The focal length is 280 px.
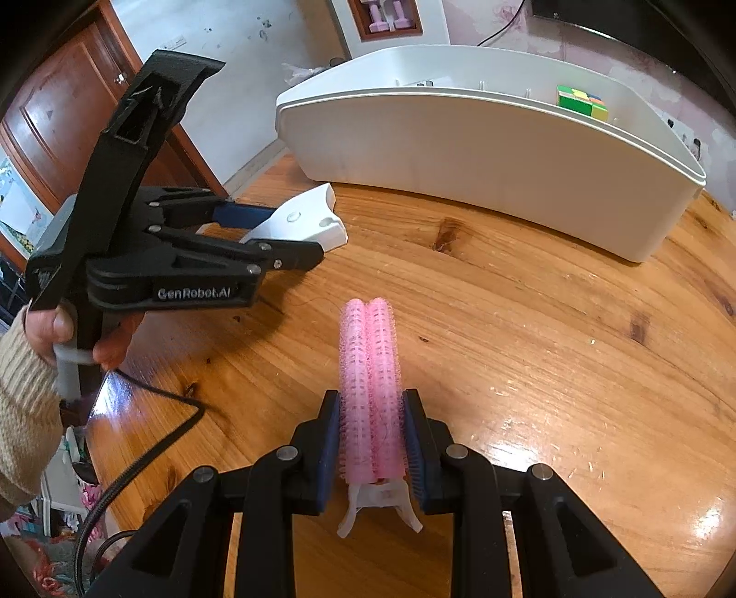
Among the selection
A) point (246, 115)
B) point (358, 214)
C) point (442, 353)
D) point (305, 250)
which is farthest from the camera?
point (246, 115)

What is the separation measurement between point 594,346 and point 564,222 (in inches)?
2.98

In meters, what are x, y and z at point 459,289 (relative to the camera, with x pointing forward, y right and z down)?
(0.144, 0.046, -0.019)

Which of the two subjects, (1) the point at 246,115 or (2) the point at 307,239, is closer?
(2) the point at 307,239

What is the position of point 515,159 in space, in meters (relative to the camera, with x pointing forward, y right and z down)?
(0.118, 0.075, -0.087)

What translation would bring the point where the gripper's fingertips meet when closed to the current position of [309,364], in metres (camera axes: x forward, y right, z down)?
(0.014, -0.034, -0.016)

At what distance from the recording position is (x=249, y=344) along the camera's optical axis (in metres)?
0.158

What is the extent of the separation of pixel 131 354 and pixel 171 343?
67mm

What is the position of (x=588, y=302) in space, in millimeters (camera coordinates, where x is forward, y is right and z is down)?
(122, 117, -12)

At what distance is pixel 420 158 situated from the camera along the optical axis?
0.497ft

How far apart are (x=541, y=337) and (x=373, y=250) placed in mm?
108

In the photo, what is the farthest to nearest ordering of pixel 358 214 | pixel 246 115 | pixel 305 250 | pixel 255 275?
pixel 246 115
pixel 358 214
pixel 305 250
pixel 255 275

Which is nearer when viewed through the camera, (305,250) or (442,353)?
(442,353)

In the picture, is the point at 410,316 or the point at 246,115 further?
the point at 246,115

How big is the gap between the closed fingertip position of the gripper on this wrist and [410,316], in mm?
47

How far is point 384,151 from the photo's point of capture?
159 mm

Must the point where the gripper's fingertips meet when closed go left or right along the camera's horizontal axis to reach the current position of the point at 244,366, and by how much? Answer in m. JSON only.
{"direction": "left", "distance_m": 0.075}

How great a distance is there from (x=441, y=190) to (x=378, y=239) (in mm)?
55

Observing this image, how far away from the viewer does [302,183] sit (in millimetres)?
230

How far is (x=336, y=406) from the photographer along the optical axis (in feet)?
0.317

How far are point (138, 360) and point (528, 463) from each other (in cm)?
28.1

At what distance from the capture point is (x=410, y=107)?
0.119m

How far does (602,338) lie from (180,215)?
9.80 inches

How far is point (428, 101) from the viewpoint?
4.34 inches

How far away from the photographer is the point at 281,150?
1768mm

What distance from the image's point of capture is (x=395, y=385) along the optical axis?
0.105 meters

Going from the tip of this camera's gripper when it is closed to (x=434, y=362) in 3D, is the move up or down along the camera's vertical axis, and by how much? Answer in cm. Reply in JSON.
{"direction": "up", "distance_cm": 1.9}
